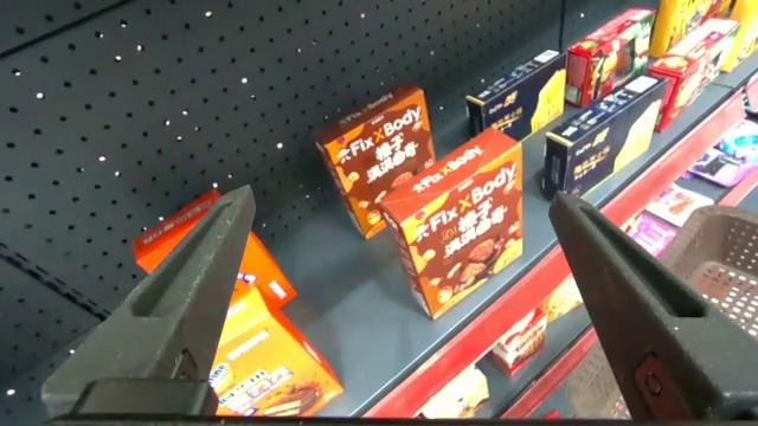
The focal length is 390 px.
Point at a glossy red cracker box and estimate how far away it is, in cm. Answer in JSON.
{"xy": [454, 217], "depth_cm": 36.3}
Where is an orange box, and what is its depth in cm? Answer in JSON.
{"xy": [156, 241], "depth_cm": 39.7}
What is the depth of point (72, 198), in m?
0.42
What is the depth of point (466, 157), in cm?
36.2
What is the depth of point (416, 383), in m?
0.43
